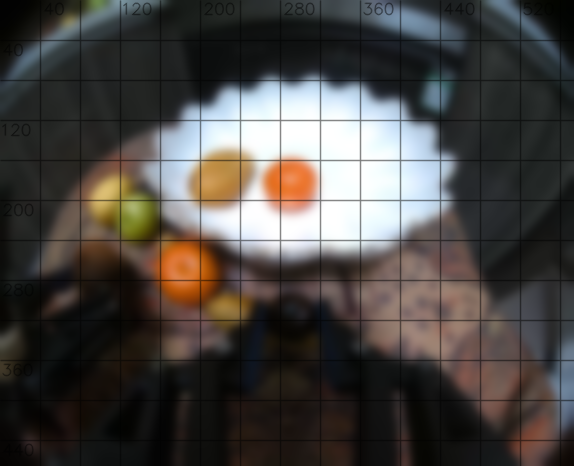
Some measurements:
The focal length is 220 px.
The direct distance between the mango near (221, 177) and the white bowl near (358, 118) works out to 20 cm.
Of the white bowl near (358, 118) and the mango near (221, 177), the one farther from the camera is the white bowl.
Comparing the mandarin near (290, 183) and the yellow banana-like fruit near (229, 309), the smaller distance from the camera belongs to the yellow banana-like fruit.
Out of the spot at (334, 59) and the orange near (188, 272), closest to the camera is the orange near (188, 272).
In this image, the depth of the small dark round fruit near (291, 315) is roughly 10 cm.
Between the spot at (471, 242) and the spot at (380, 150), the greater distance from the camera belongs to the spot at (471, 242).
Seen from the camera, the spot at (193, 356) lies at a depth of 13 cm.
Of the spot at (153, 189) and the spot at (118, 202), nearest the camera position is the spot at (118, 202).
